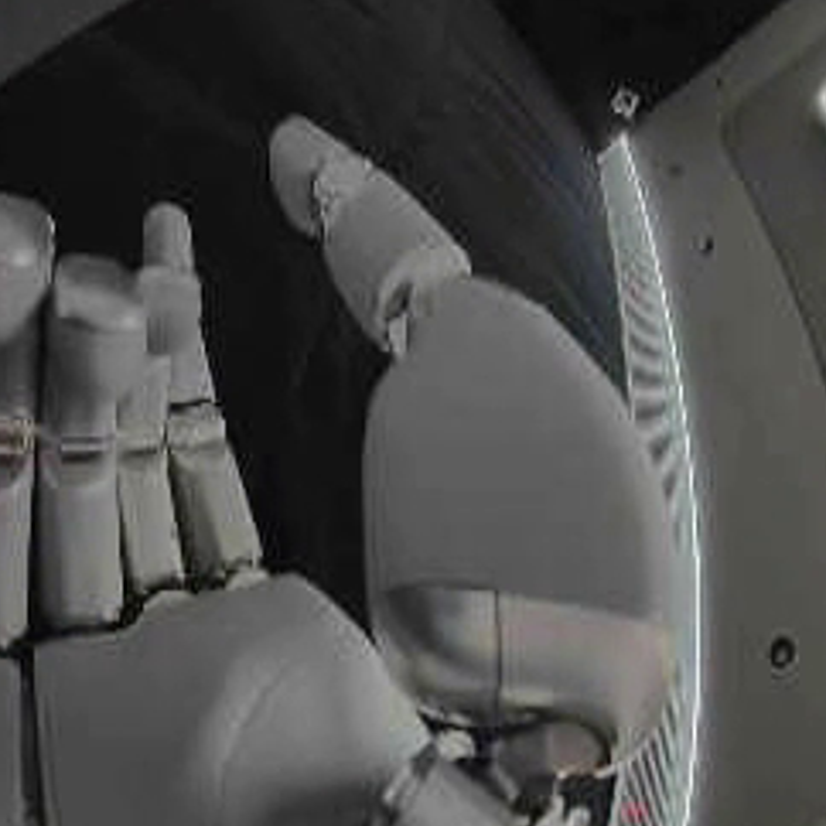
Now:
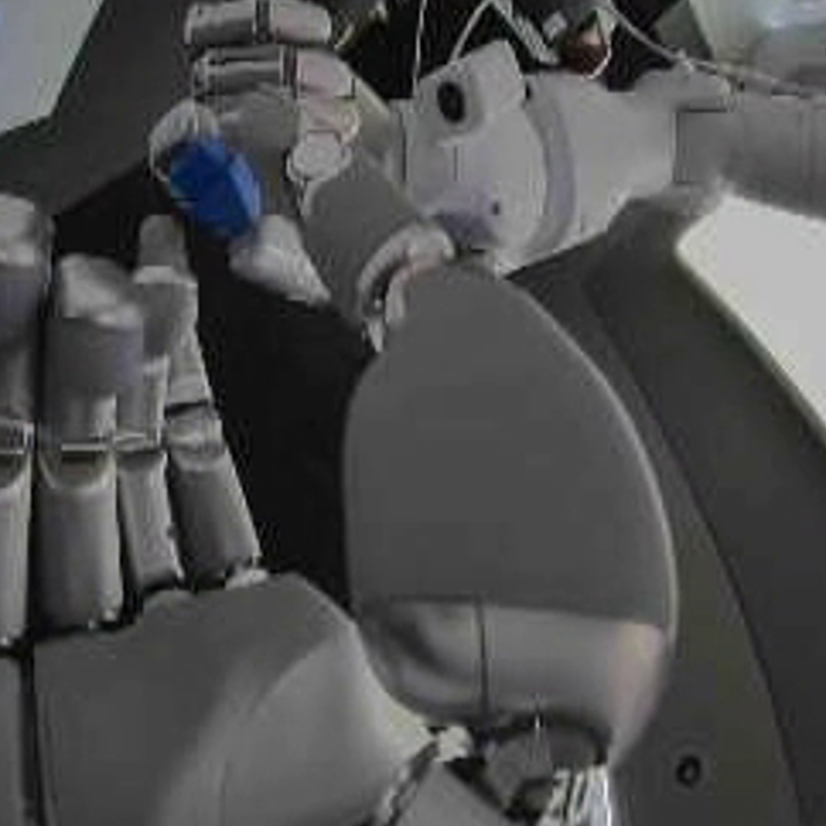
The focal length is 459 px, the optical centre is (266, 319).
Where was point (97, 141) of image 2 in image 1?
out of view
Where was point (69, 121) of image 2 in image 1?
out of view
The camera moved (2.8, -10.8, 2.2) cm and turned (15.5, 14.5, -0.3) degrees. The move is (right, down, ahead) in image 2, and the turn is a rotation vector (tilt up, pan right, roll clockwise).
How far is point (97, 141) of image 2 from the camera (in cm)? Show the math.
In image 1: out of view, so can't triangulate
Estimated depth ≈ 47.5 cm
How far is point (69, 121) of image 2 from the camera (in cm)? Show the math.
In image 1: out of view, so can't triangulate
Estimated depth ≈ 37.5 cm
